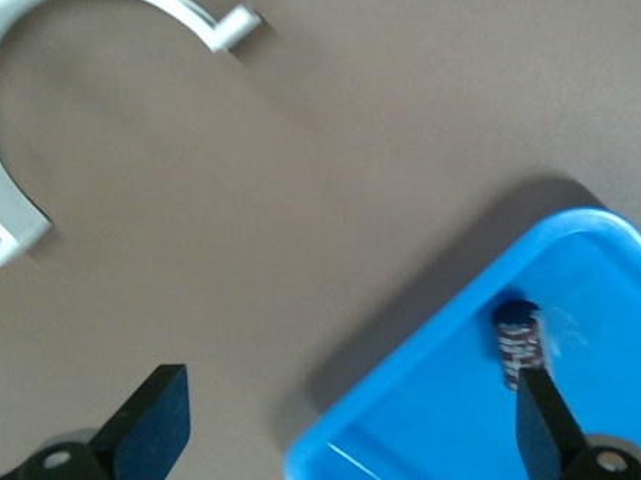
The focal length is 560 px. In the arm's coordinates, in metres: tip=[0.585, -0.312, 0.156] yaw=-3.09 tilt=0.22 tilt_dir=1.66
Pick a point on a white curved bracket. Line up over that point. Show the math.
White curved bracket: pixel (16, 222)
Where the gripper would land: (366, 209)
Gap right in the picture ≈ -0.189 m
Gap up in the picture ≈ 0.004 m
Picture right, in the arm's axes = (cos(yaw), sin(yaw)) = (cos(-3.09), sin(-3.09)) = (-0.999, -0.052)
Picture up, in the arm's axes = (-sin(yaw), cos(yaw)) = (0.052, -0.999)
Move = gap right * picture right + gap up * picture up = -0.189 * (-0.999, -0.052) + 0.004 * (0.052, -0.999) = (0.189, 0.006) m
Target = tip + move = (0.585, -0.312) + (0.189, 0.006) = (0.774, -0.306) m
Length of the move = sqrt(0.189^2 + 0.006^2) = 0.189 m
Already lined up (within 0.02 m)? 0.189 >= 0.02, so no
